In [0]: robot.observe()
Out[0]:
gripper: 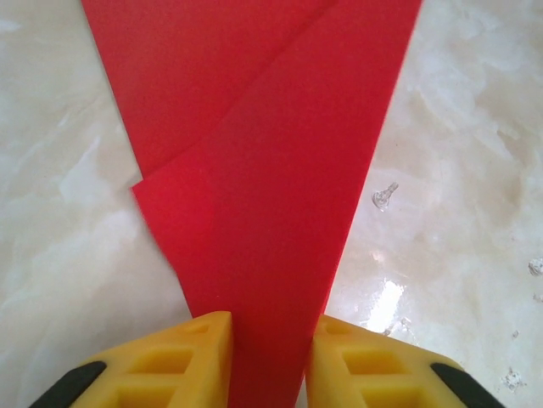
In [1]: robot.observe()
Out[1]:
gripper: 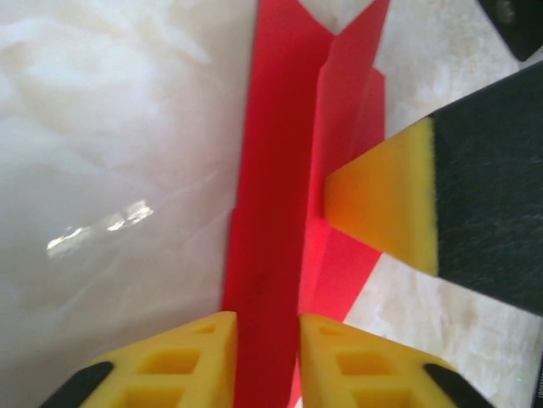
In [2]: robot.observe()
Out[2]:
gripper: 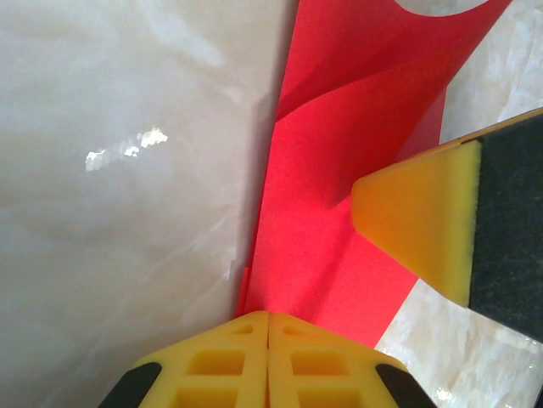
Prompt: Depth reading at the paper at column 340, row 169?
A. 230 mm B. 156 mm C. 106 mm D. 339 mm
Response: C.

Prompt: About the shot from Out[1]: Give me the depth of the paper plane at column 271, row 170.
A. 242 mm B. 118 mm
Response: B.

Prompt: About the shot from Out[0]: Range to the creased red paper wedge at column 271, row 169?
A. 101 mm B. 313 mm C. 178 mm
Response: A.

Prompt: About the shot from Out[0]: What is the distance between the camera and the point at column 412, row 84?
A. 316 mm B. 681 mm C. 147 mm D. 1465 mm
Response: C.

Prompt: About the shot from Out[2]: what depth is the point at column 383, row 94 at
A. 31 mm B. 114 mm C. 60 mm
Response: B.

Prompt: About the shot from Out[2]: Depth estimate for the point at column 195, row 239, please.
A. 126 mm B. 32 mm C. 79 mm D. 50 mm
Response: C.

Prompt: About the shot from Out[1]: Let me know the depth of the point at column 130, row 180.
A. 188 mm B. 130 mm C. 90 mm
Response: C.

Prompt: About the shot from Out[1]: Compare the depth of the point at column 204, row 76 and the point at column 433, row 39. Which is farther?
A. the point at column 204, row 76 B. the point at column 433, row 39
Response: B.

